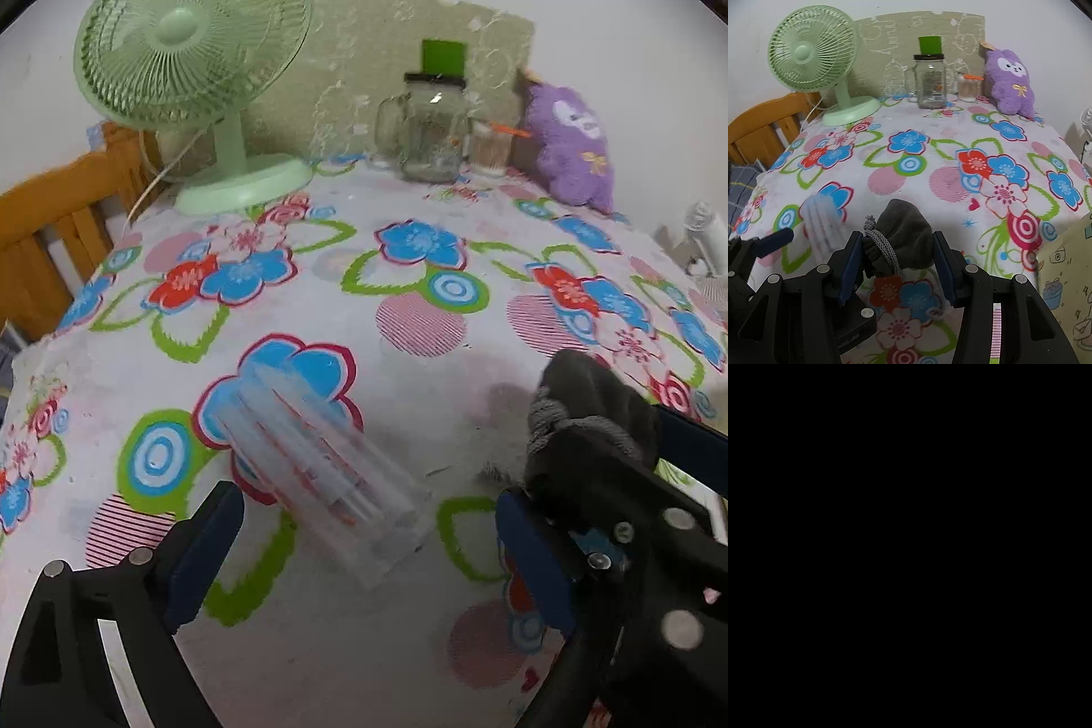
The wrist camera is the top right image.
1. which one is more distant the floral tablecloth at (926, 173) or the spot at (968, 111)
spot at (968, 111)
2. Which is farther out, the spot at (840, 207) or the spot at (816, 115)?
spot at (816, 115)
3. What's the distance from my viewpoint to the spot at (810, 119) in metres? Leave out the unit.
0.515
